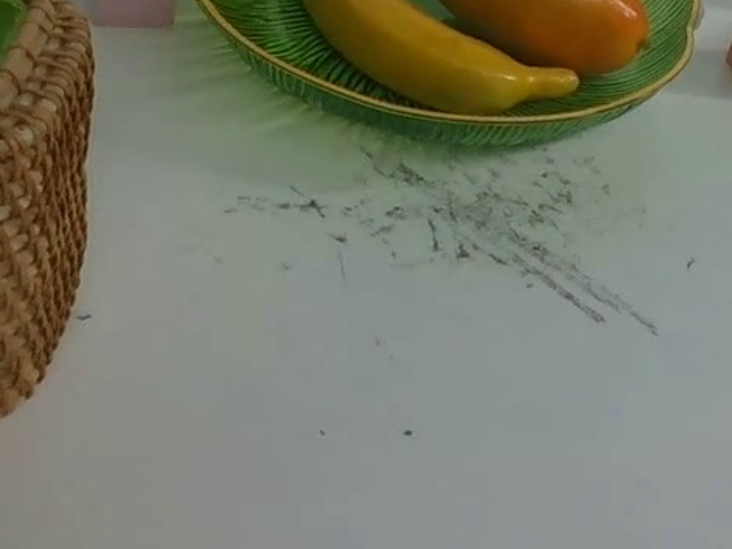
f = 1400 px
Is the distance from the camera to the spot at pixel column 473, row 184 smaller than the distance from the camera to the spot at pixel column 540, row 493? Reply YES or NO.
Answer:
NO.
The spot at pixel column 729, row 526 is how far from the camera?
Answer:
Approximately 492 mm.
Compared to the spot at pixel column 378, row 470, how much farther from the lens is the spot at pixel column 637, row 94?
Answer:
The gap is 111 mm.
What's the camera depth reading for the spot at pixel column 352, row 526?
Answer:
Its depth is about 471 mm.
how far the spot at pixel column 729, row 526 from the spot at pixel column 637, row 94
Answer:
roughly 199 mm
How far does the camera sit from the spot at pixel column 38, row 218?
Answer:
Roughly 426 mm.
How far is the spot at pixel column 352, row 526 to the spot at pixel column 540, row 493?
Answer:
Around 69 mm, point to point.
